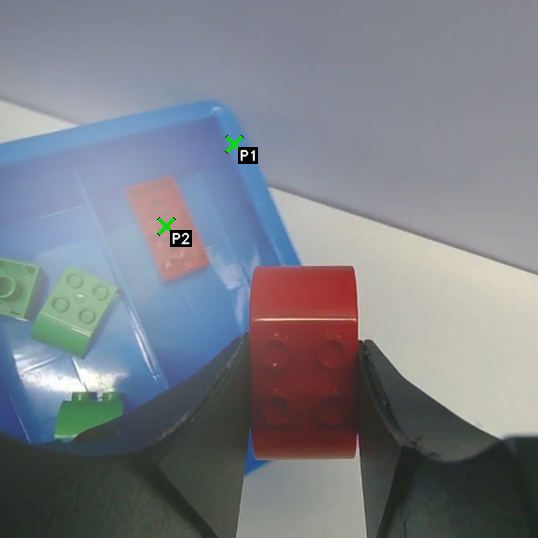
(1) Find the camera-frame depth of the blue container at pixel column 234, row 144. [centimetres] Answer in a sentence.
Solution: The depth of the blue container at pixel column 234, row 144 is 27.0 cm.
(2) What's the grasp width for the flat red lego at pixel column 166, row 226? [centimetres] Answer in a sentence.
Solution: The flat red lego at pixel column 166, row 226 has a width of 3.2 cm.
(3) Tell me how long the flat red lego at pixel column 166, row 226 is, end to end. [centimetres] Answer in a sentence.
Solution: At its longest, the flat red lego at pixel column 166, row 226 measures roughly 6.6 cm.
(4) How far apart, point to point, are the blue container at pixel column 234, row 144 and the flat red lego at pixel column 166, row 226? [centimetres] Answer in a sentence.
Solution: Measured point to point, the blue container at pixel column 234, row 144 and the flat red lego at pixel column 166, row 226 are 7.6 cm apart.
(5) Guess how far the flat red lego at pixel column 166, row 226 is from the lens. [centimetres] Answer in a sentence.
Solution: As far as I can tell, the flat red lego at pixel column 166, row 226 is 30.7 cm from the camera.
